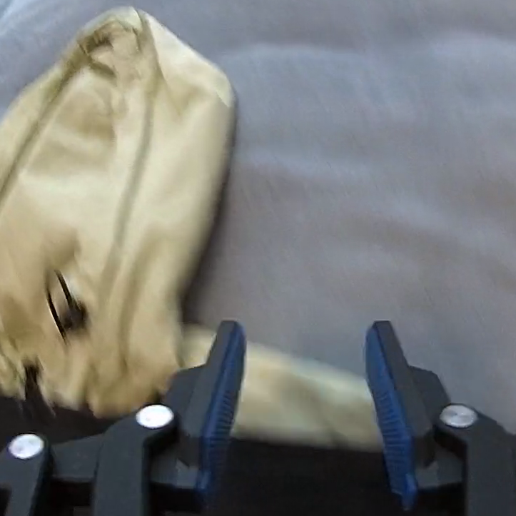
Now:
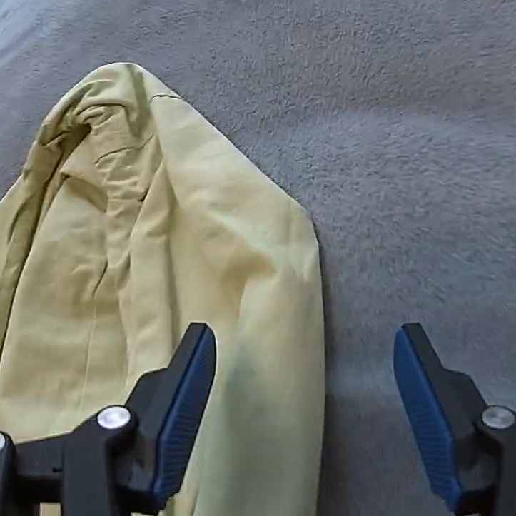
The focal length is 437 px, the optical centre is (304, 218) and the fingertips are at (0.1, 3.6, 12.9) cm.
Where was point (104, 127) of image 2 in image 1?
[122, 40]
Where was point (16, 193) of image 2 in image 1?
[49, 77]
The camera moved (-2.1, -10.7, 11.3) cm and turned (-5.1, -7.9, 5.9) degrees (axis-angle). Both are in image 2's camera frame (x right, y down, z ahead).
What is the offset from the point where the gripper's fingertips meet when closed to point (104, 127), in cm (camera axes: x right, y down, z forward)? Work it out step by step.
Same point in image 1: (122, 40)
Lens distortion: too large to triangulate
Estimated depth ~ 17.7 cm
Right of the camera ~ -8.9 cm
Down from the camera ~ -4.1 cm
From the fingertips = (right, down, depth) - fingertips = (-8.9, -4.1, 17.7) - (0.1, 3.6, 12.9) = (-9.0, -7.7, 4.8) cm
Between the fingers? no
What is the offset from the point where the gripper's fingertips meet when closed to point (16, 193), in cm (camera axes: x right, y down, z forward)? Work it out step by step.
Same point in image 1: (49, 77)
Lens distortion: too large to triangulate
Estimated depth ~ 19.1 cm
Right of the camera ~ -14.9 cm
Down from the camera ~ -1.3 cm
From the fingertips = (right, down, depth) - fingertips = (-14.9, -1.3, 19.1) - (0.1, 3.6, 12.9) = (-15.0, -4.9, 6.2) cm
Between the fingers? no
